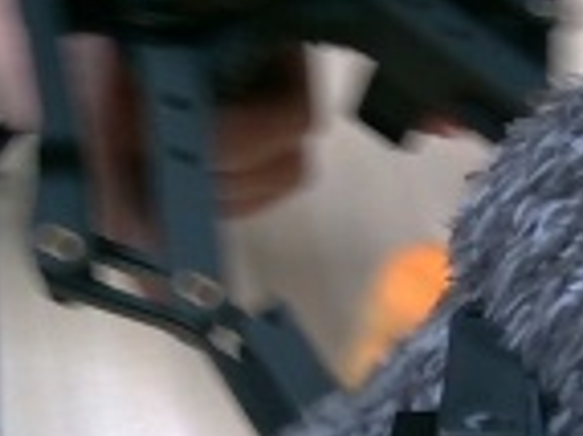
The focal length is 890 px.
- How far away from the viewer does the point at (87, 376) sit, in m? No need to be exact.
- 0.29 m
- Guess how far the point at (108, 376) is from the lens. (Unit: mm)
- 287 mm
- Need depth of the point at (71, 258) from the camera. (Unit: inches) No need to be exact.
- 6 in
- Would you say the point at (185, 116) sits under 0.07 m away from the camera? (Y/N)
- N
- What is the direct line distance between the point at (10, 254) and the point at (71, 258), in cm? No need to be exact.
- 19 cm
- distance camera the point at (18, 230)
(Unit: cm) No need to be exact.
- 34 cm
